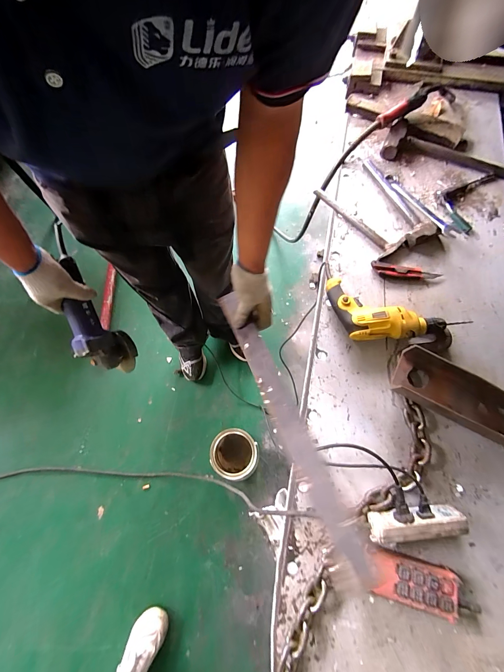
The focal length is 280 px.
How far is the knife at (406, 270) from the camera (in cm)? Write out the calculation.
Opposite edges: (370, 264), (441, 277)
True size across the line of sight ≈ 19.2 cm
Apparent size = √((441 − 370)² + (277 − 264)²) = 72 px
Depth = focal length × true size ÷ apparent size = 280 × 19.2 ÷ 72 = 74.7 cm
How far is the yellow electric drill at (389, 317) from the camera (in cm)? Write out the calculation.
Opposite edges: (330, 279), (469, 323)
True size across the line of sight ≈ 35.4 cm
Apparent size = √((469 − 330)² + (323 − 279)²) = 146 px
Depth = focal length × true size ÷ apparent size = 280 × 35.4 ÷ 146 = 67.9 cm
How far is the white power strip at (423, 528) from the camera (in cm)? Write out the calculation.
Opposite edges: (369, 529), (466, 518)
True size across the line of sight ≈ 18.7 cm
Apparent size = √((466 − 369)² + (529 − 518)²) = 98 px
Depth = focal length × true size ÷ apparent size = 280 × 18.7 ÷ 98 = 53.4 cm
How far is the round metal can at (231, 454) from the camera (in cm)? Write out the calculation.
Opposite edges: (234, 428), (234, 481)
True size across the line of sight ≈ 19.9 cm
Apparent size = 481 − 428 = 53 px
Depth = focal length × true size ÷ apparent size = 280 × 19.9 ÷ 53 = 105.1 cm
